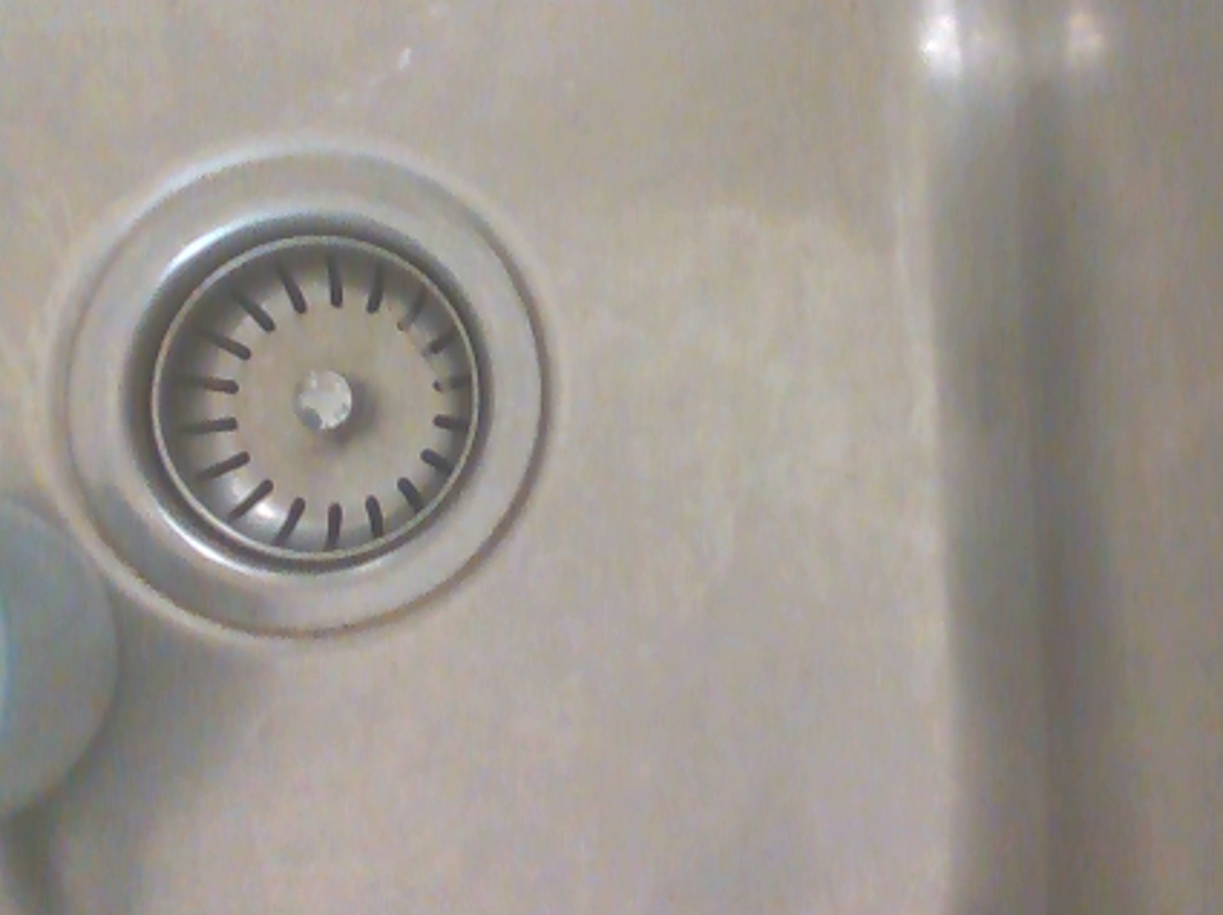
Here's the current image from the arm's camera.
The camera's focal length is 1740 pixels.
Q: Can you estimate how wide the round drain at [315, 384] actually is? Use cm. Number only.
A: 7.6
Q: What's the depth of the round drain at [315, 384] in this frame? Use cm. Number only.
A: 40.8
